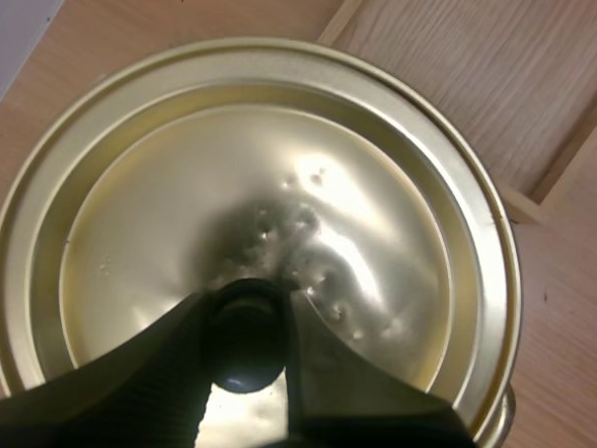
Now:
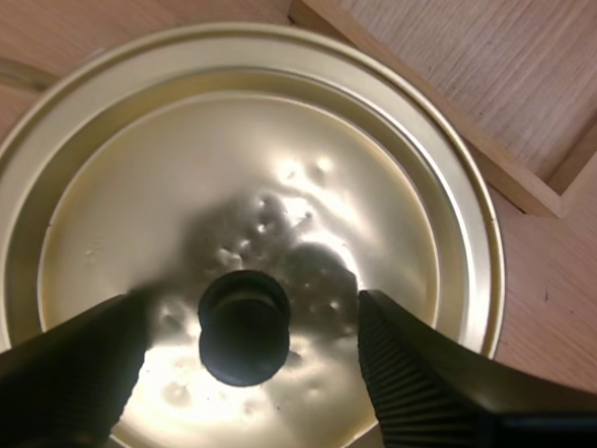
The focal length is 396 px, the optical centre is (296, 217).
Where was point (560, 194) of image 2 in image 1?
[538, 204]
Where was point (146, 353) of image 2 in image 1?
hidden
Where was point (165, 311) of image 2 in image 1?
hidden
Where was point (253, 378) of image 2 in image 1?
moved
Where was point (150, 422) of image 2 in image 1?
hidden
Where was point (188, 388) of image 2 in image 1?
hidden
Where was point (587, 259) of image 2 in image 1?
[581, 263]
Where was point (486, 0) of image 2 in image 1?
[460, 51]
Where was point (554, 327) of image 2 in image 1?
[557, 326]
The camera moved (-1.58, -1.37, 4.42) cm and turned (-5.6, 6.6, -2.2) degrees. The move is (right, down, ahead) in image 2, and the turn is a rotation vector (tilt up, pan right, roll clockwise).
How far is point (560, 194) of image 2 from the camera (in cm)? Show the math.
Same point in image 1: (538, 204)
Lens distortion: small
With the camera's turn undone = (538, 204) rotated by (5.6, -6.6, 2.2) degrees = (482, 175)
Disparity in x = 482 - 560 = -78 px
Pixels from centre = 482 - 296 = 186 px
Depth = (focal length * move right - pixels from centre * move ahead) / disparity = (396 * (-1.58) - 186 * 4.42) / (-78) = (-625.68 - 822.12) / (-78) = -1447.8 / (-78) = 18.6 cm
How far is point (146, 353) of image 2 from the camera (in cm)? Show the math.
Same point in image 1: hidden, so can't triangulate
Depth by eye: about 13.7 cm
